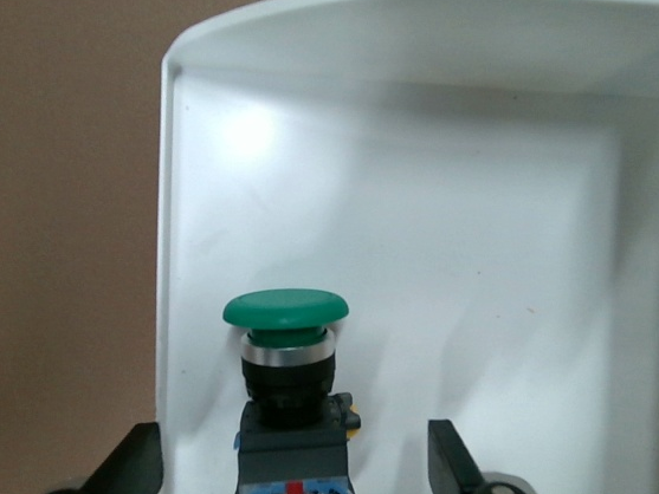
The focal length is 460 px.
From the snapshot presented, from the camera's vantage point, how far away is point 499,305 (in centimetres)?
17.2

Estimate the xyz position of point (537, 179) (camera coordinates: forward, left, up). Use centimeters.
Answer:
(17.3, -7.8, 2.5)

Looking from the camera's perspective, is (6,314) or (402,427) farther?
(6,314)

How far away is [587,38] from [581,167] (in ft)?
0.176

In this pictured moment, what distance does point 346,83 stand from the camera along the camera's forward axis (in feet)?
0.544

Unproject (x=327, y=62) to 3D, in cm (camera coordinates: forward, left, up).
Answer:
(15.4, 0.1, 6.1)

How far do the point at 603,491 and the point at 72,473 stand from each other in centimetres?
25.2

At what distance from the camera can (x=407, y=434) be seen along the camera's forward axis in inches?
6.69

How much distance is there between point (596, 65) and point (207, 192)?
13.6cm

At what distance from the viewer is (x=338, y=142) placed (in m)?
0.165

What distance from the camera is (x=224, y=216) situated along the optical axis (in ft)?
0.522

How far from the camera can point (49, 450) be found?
0.233m

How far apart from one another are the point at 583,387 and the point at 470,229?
78mm

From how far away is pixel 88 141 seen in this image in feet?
0.759

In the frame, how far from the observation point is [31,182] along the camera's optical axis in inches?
9.02

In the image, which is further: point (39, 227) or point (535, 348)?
point (39, 227)

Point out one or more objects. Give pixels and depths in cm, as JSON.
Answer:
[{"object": "button", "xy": [288, 391], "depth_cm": 13.1}]
